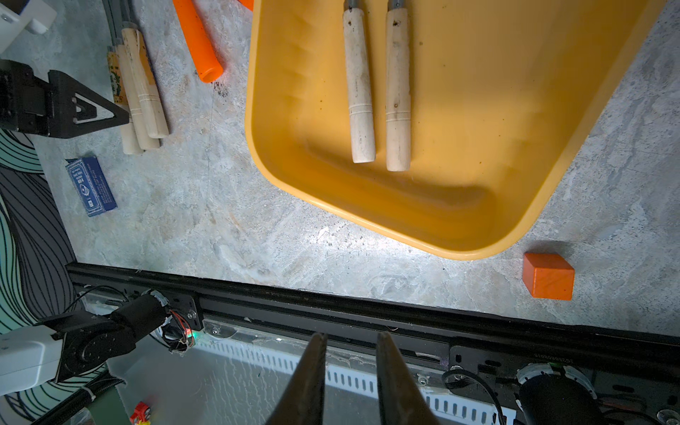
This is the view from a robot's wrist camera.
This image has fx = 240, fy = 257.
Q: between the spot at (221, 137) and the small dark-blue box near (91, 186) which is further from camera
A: The small dark-blue box near (91, 186) lies farther out.
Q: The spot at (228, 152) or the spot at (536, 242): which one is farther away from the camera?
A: The spot at (228, 152) is farther.
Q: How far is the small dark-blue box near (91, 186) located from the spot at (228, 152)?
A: It's about 296mm.
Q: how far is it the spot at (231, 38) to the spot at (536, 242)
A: About 394mm, straight-line.
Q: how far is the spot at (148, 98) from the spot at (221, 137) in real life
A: 107mm or so.
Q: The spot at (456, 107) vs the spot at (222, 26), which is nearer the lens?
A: The closer one is the spot at (456, 107).
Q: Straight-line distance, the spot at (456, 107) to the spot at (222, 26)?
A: Around 282mm.
